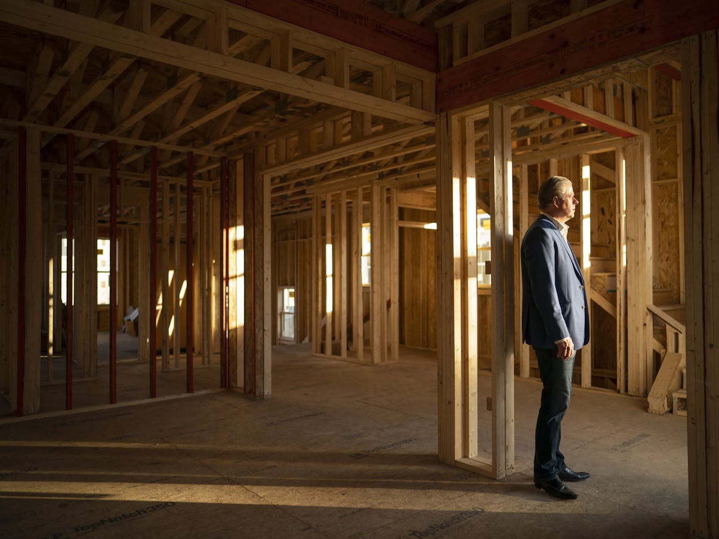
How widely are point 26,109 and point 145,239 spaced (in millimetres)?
4160

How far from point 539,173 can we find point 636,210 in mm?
2186

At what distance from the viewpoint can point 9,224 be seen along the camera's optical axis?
227 inches

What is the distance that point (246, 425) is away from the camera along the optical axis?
486 centimetres

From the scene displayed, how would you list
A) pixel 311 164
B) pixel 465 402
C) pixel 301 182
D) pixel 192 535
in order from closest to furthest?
pixel 192 535 → pixel 465 402 → pixel 311 164 → pixel 301 182

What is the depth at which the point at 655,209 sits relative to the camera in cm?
736

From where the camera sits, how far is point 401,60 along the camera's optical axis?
383cm

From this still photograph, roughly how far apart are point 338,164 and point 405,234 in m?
3.60

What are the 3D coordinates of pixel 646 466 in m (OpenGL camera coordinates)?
(2.04, -1.41, -3.77)

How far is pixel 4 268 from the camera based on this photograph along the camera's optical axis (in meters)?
6.21

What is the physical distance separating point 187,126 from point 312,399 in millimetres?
3223

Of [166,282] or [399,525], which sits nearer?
[399,525]

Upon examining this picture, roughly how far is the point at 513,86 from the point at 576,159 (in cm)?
506

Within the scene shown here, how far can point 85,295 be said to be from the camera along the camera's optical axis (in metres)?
7.49

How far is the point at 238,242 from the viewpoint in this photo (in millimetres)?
6385

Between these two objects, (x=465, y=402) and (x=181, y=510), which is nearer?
(x=181, y=510)

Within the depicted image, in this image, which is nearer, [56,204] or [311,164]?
[311,164]

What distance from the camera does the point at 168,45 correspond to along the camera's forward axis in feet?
9.29

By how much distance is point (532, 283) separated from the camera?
3255 millimetres

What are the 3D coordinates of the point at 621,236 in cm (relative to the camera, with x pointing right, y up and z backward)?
(308, 38, -623)

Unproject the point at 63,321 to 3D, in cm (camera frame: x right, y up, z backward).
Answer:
(-607, -106, -1079)

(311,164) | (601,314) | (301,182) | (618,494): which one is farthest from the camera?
(301,182)

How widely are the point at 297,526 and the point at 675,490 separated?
2.37 m
